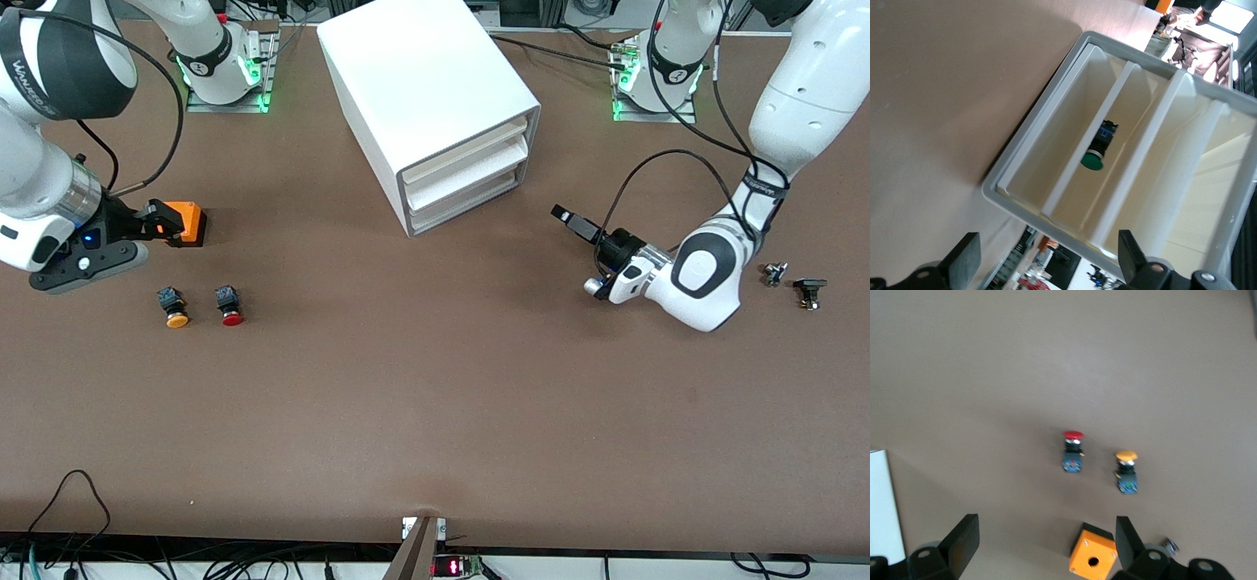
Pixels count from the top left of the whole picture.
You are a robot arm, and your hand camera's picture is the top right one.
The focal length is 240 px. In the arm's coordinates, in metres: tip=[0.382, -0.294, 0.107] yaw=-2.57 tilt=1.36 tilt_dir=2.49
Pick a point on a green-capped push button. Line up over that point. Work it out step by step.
Green-capped push button: pixel (1096, 151)
Where the gripper would land: (928, 158)
Gap right in the picture ≈ 0.123 m
Gap up in the picture ≈ -0.158 m (measured in the arm's xy plane; from this camera angle, the point appears above the landing spot)
Picture right, in the arm's axes = (cos(yaw), sin(yaw)) = (cos(-2.57), sin(-2.57)) = (-0.841, -0.541)
Picture up, in the arm's axes = (-sin(yaw), cos(yaw)) = (0.541, -0.841)
Move = gap right × picture right + gap up × picture up = 0.123 × (-0.841, -0.541) + (-0.158) × (0.541, -0.841) = (-0.189, 0.066) m
Goal = tip + move = (0.382, -0.294) + (-0.189, 0.066) = (0.193, -0.228) m
Distance to move = √((-0.189)² + 0.066²) = 0.200 m
Lined up to begin with (within 0.02 m)? 0.200 ≥ 0.02, so no
